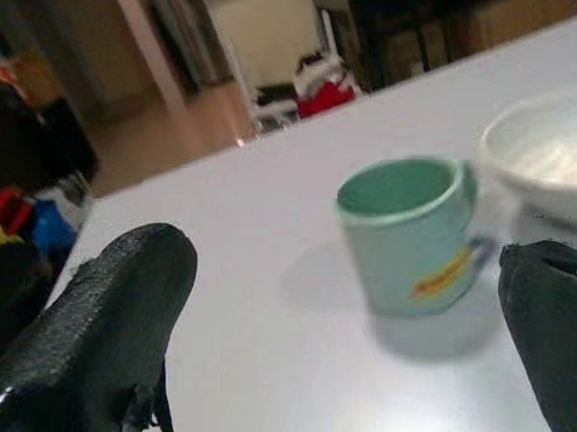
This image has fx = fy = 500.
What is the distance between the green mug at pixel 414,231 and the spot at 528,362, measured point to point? The real-world distance between the green mug at pixel 414,231 and the spot at 528,362 is approximately 8.1 in.
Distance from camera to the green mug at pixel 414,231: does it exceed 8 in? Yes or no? yes
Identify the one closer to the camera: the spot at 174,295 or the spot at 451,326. Weighing the spot at 174,295 against the spot at 451,326 for camera distance, the nearer is the spot at 174,295.
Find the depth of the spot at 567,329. Looking through the camera, the spot at 567,329 is about 3.0 in away.
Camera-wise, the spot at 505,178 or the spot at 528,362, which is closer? Looking at the spot at 505,178 and the spot at 528,362, the camera sits closer to the spot at 528,362.
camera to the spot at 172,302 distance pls Relative to the camera, the spot at 172,302 sits at a depth of 3.5 in.
